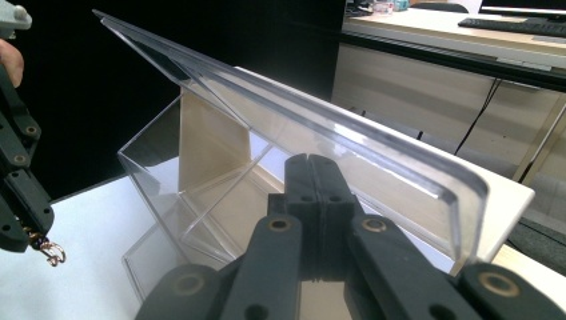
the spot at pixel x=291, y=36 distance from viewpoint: 1.217 m.
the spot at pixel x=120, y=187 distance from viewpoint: 0.539 m.
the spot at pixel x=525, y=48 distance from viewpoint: 1.119 m.
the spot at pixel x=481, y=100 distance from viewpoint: 1.285 m.
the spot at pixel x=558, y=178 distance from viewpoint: 1.206 m.
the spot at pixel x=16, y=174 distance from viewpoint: 0.167 m.
